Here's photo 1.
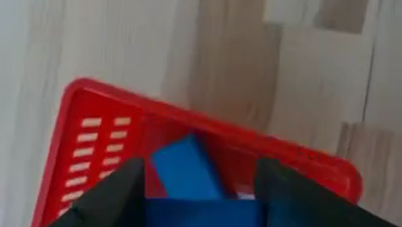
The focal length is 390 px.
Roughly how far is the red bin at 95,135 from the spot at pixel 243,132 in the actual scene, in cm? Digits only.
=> 7
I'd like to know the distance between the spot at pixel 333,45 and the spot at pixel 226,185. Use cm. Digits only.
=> 8
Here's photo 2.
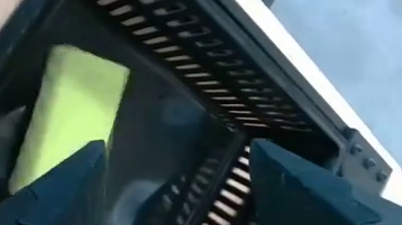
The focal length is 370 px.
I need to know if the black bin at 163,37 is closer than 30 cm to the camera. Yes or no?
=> Yes
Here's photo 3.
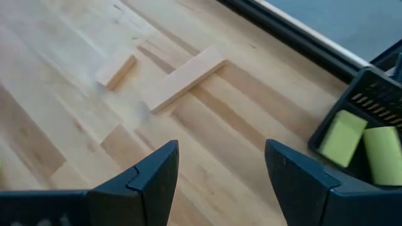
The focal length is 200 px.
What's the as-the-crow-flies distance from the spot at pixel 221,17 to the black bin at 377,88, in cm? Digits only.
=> 22
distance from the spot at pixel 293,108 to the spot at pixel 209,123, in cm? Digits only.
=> 11
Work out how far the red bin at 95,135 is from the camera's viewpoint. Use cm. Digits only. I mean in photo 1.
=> 17
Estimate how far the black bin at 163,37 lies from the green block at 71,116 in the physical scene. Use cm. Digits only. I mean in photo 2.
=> 5
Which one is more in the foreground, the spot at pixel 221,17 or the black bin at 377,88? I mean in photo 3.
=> black bin at 377,88
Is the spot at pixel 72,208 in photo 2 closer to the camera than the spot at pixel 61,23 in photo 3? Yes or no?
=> Yes
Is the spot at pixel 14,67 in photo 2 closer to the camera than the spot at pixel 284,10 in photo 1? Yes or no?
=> Yes
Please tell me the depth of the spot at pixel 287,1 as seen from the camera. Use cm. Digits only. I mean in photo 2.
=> 140
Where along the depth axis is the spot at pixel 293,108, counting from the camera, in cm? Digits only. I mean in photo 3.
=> 27
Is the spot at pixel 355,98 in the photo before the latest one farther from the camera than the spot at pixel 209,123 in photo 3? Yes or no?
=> Yes
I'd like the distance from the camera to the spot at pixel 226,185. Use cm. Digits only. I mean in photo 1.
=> 19
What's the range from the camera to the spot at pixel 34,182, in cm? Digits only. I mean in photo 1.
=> 22
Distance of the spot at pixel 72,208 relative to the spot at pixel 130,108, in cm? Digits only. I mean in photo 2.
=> 11
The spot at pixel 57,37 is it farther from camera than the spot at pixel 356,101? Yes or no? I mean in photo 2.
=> No
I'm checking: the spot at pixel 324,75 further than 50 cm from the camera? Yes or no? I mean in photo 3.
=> No
